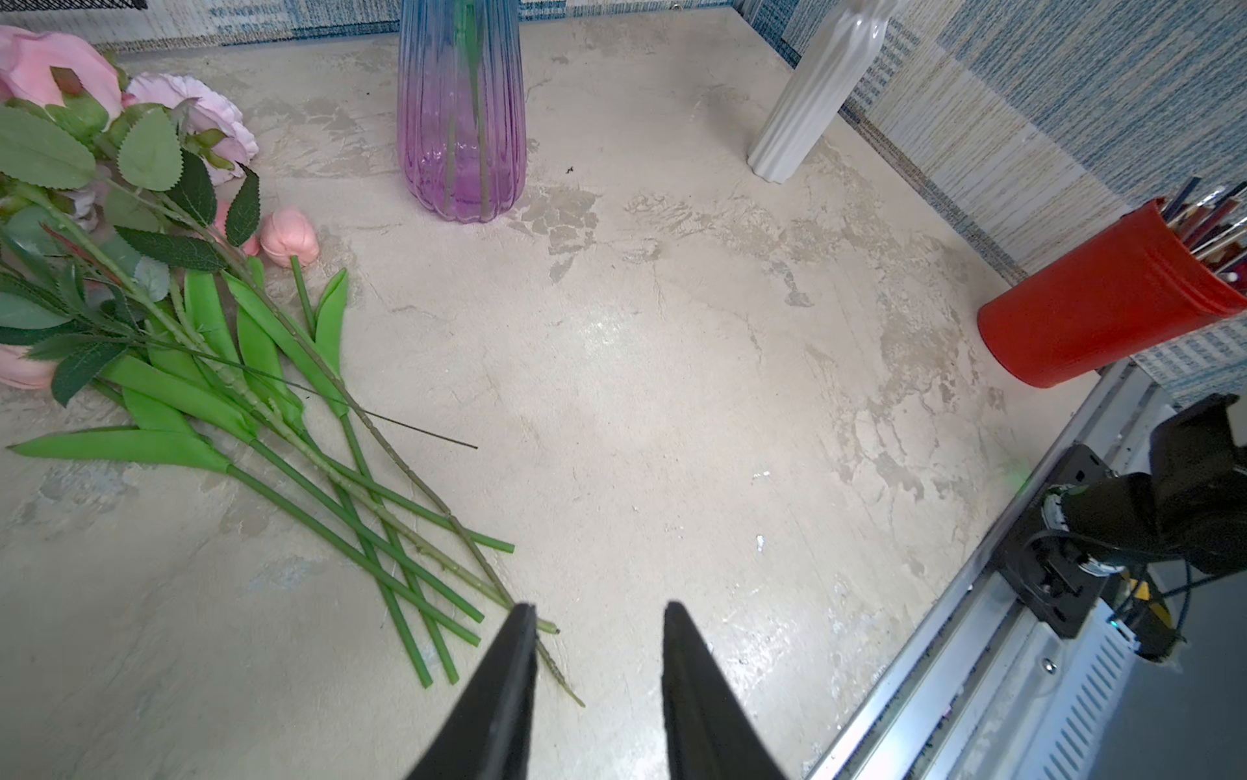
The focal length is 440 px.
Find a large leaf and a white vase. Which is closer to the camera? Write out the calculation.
Large leaf: at (149, 158), depth ≈ 26.2 cm
White vase: at (846, 41), depth ≈ 39.6 cm
Compare the depths: 26.2 < 39.6
Answer: large leaf
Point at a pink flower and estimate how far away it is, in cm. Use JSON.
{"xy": [214, 115], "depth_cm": 31.0}
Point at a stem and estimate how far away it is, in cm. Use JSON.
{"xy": [236, 472], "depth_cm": 25.3}
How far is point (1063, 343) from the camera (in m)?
0.432
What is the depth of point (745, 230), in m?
0.473
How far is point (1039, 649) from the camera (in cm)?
33.6
